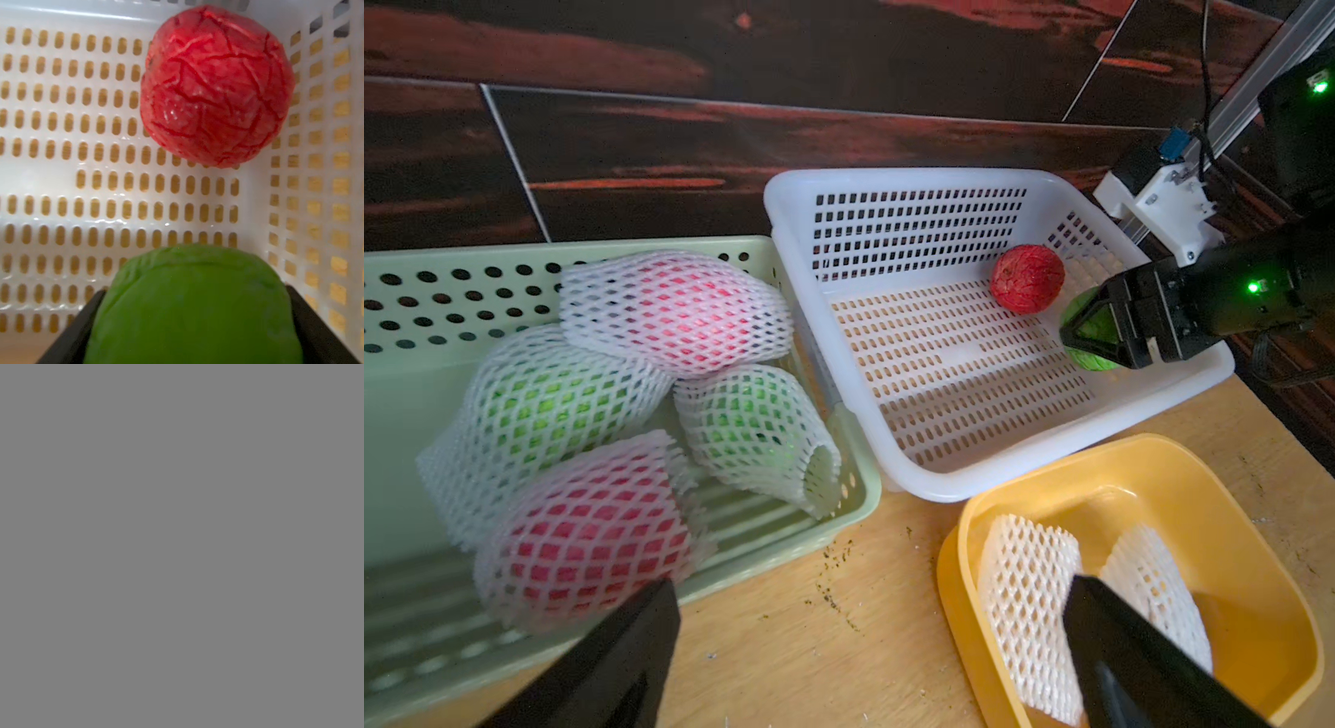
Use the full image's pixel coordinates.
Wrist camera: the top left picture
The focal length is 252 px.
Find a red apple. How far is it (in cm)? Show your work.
Location: (216, 87)
Opposite edges: (146, 65), (287, 112)
Apparent size = √((287 - 146)² + (112 - 65)²) = 149 px
Real size ≈ 5.9 cm
Distance from the camera = focal length · real size / apparent size = 252 · 5.9 / 149 = 10.0 cm
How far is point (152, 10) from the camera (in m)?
0.15
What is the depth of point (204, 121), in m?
0.10
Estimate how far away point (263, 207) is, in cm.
14.7
